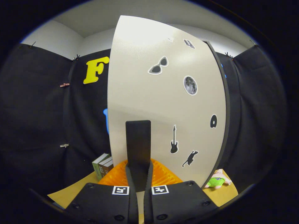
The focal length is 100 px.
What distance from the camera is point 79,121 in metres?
0.451

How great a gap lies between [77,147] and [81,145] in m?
0.025

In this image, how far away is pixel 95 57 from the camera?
437mm

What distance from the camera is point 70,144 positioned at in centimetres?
42.0

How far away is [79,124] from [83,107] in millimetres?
107

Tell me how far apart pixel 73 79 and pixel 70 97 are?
0.124 m

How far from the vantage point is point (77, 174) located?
1.121ft

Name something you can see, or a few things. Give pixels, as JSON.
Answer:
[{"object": "guitar", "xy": [174, 144]}, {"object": "moon", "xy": [190, 85]}, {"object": "cat", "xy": [190, 158]}, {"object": "tan counter", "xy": [75, 194]}, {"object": "cabinet door", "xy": [162, 103]}, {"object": "orange ribbed basket", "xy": [164, 176]}]

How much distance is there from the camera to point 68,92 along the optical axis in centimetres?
45.5

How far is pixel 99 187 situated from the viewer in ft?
0.177

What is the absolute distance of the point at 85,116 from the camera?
453 mm

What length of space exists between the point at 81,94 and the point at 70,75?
0.177m

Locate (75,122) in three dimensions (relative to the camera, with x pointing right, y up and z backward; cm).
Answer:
(-40.9, -6.7, -45.7)

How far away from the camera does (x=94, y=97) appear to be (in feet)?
1.517

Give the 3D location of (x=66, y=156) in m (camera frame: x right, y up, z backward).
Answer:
(-0.454, -0.285, -0.372)
